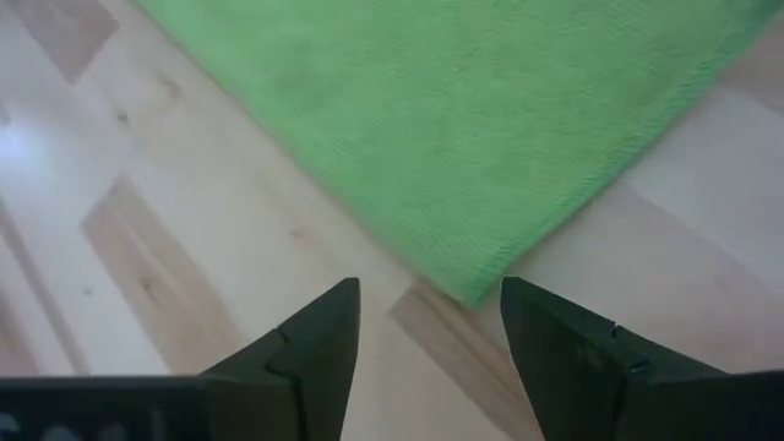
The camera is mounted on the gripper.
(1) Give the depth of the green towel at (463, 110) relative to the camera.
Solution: Its depth is about 15.1 cm.
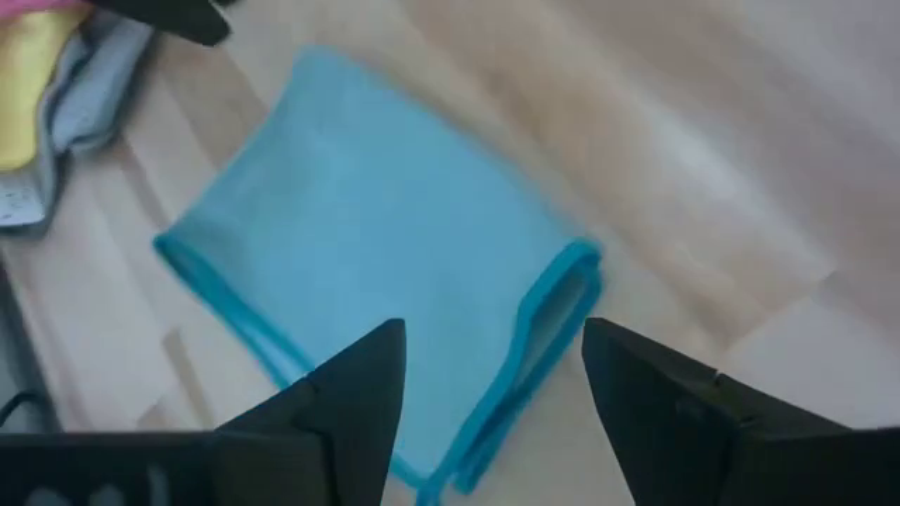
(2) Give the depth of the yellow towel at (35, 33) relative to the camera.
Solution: Its depth is about 28.0 cm.
